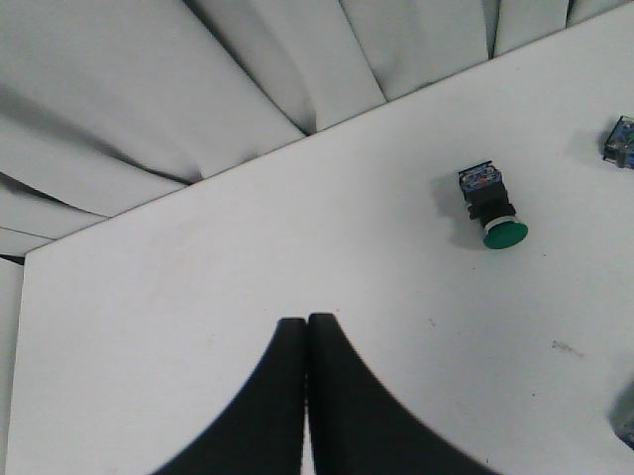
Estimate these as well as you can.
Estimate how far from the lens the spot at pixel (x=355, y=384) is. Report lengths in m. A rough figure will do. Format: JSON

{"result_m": 0.08}

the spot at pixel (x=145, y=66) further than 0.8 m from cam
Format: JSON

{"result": false}

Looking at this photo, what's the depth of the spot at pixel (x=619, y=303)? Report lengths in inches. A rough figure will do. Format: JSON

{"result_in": 16}

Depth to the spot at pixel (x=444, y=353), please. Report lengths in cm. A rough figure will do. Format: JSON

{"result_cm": 43}

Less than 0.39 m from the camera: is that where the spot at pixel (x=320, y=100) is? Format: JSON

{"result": false}

